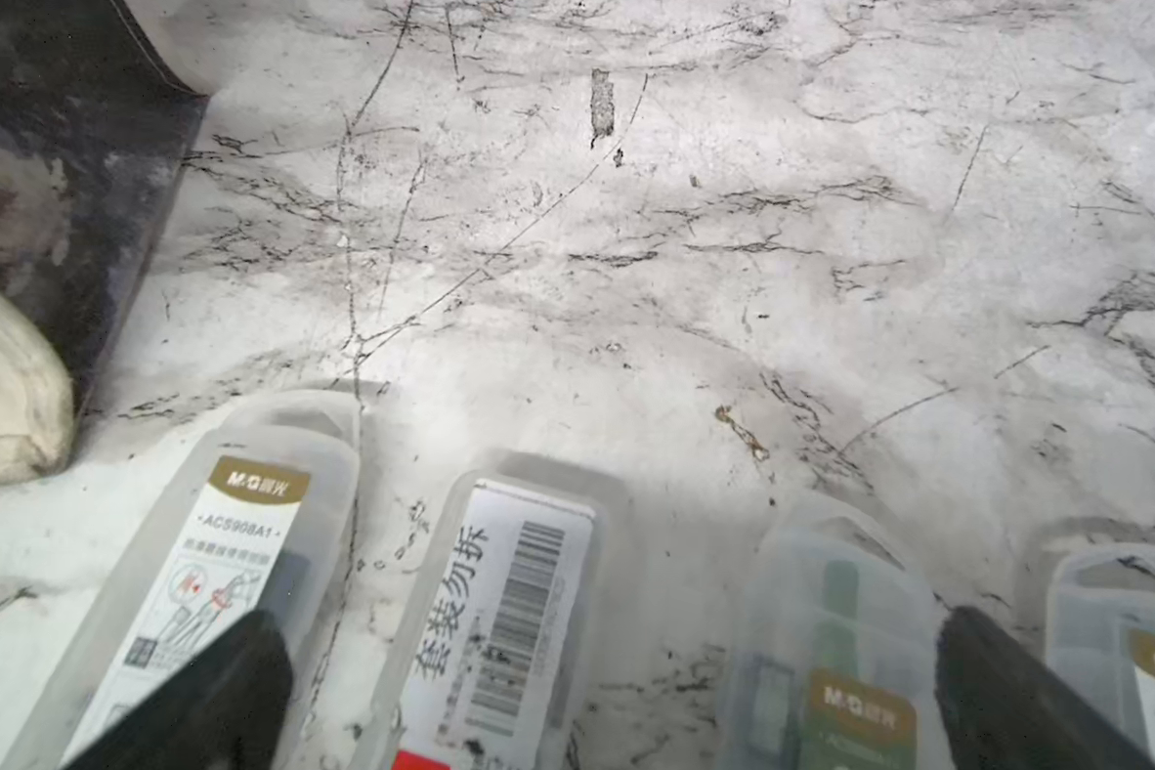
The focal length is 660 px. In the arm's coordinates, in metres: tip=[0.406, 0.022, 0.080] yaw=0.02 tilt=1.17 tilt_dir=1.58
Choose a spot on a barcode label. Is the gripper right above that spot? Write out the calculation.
Barcode label: pixel (508, 652)
Where the gripper would land: (612, 740)
Gap right in the picture ~ -0.023 m
Gap up in the picture ~ 0.011 m
Picture right, in the arm's axes = (cos(yaw), sin(yaw)) = (cos(0.02), sin(0.02)) = (1.000, 0.020)
Picture up, in the arm's axes = (-sin(yaw), cos(yaw)) = (-0.020, 1.000)
Move = gap right * picture right + gap up * picture up = -0.023 * (1.000, 0.020) + 0.011 * (-0.020, 1.000) = (-0.023, 0.011) m
Target = tip + move = (0.406, 0.022) + (-0.023, 0.011) = (0.383, 0.033) m
Length of the move = sqrt((-0.023)**2 + 0.011**2) = 0.025 m
Lined up (within 0.02 m)? 0.025 >= 0.02, so no
